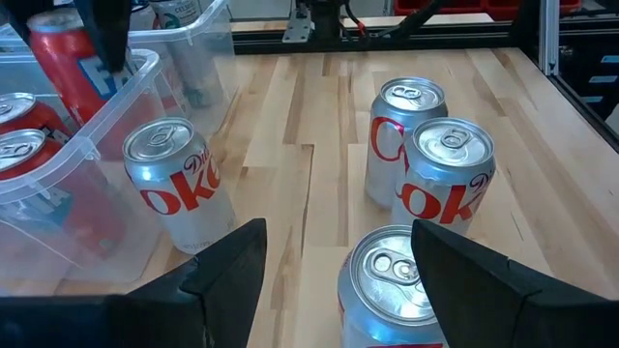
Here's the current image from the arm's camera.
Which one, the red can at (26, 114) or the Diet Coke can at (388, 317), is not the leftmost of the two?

the Diet Coke can

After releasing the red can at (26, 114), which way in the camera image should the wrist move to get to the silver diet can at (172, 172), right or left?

right

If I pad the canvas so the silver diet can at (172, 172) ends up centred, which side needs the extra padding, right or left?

left

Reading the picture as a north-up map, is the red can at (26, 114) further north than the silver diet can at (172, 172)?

yes

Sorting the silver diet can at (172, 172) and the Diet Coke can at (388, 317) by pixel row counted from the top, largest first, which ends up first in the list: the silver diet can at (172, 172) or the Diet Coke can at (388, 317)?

the Diet Coke can

